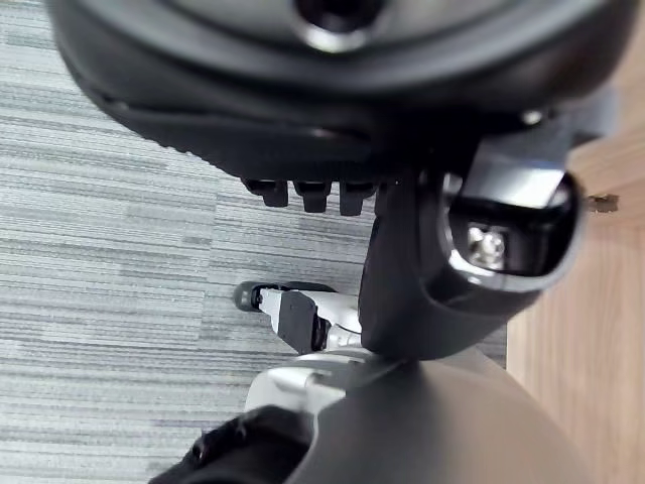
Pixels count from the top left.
Distance of the point at x=88, y=267 from the lens? No need to be exact. -> Roughly 513mm from the viewpoint.
Camera-to-point at x=144, y=179 range? No need to be exact. -> It's 541mm away.
Would the point at x=417, y=323 be more than 50mm from the camera in this shot? Answer yes or no. -> Yes
Under 46mm from the camera, the point at x=470, y=391? Answer yes or no. -> No
distance camera the point at x=269, y=304
No need to be exact. -> Somewhere near 459mm.
